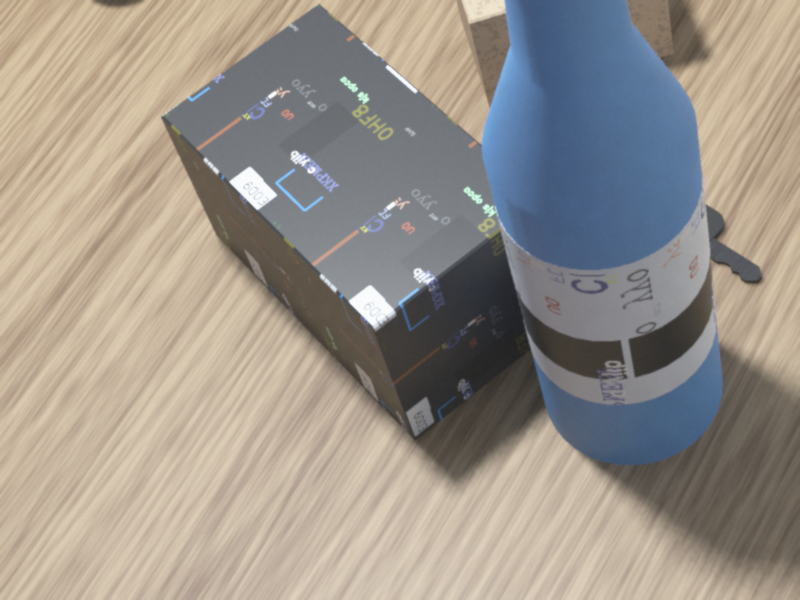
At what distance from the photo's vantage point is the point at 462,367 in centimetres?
63.1

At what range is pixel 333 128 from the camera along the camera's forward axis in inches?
24.79

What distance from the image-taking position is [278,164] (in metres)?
0.626

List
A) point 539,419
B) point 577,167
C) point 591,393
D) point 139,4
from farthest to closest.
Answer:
point 139,4 → point 539,419 → point 591,393 → point 577,167

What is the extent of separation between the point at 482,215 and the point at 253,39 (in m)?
0.198

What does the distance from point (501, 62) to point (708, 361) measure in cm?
15.8

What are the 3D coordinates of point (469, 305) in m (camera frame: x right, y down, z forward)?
(0.022, 0.002, 0.610)

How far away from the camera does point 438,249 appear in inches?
23.39

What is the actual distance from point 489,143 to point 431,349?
0.110 meters

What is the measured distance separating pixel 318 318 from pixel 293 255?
0.130ft

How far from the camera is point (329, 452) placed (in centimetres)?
64.6

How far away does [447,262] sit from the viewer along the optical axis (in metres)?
0.591

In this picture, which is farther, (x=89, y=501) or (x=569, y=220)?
(x=89, y=501)

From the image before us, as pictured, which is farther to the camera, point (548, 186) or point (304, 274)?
point (304, 274)

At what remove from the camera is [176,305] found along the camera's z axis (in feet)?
2.273

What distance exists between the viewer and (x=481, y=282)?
0.606 m

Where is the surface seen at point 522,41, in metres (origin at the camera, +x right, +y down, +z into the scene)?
(0.031, -0.065, 0.477)
